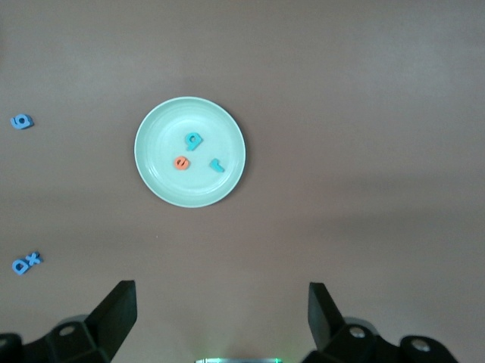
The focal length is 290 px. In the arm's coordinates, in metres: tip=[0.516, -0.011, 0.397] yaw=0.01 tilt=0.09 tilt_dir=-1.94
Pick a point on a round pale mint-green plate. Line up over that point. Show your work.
Round pale mint-green plate: at (199, 185)
Spot straight below the gripper: (243, 171)
Error right in the picture ≈ -0.083 m
Error up in the picture ≈ -0.025 m
Picture right, in the arm's axes = (cos(yaw), sin(yaw)) = (cos(0.01), sin(0.01)) = (1.000, 0.010)
Picture up, in the arm's axes = (-sin(yaw), cos(yaw)) = (-0.010, 1.000)
Move = error right * picture right + error up * picture up = -0.083 * (1.000, 0.010) + (-0.025) * (-0.010, 1.000) = (-0.083, -0.026) m
Goal = tip + move = (0.516, -0.011) + (-0.083, -0.026) = (0.433, -0.037) m
Length of the move = sqrt((-0.083)^2 + (-0.026)^2) = 0.087 m
Already lined up (within 0.02 m)? 0.087 >= 0.02, so no
